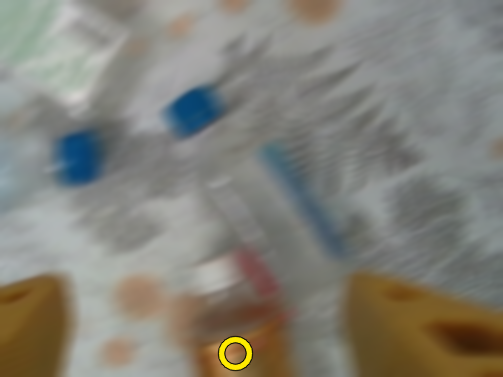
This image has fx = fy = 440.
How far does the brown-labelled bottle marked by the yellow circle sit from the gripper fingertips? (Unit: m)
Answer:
0.165 m
